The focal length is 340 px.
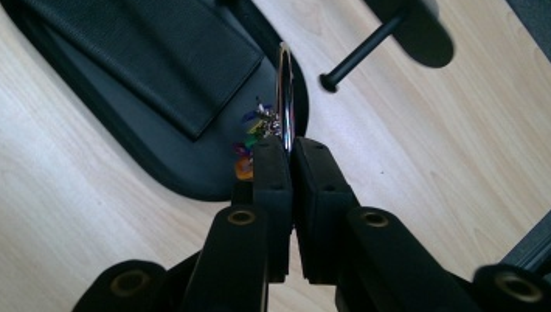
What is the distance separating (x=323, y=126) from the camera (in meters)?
0.32

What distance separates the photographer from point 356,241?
2.68 inches

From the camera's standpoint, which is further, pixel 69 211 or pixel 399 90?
pixel 399 90

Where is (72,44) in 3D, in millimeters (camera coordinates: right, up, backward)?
(-163, 90, -261)

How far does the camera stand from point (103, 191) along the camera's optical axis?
282 mm

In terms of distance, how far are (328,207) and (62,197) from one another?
276 millimetres

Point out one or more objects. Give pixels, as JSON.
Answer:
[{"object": "thin silver metal key ring", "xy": [284, 90]}]

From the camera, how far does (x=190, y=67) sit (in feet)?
0.93

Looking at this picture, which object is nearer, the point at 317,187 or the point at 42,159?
the point at 317,187

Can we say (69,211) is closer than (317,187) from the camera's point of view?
No

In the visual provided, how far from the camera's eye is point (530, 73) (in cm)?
35.9

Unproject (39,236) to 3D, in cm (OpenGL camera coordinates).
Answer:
(-19.8, -6.8, -27.3)

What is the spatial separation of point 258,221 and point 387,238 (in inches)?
1.03

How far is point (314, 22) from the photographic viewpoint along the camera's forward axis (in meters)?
0.31

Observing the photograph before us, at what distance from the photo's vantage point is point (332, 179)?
0.09 metres

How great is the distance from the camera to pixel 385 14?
13.6cm

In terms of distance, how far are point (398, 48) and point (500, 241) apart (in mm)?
226

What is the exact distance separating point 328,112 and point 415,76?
0.10 m
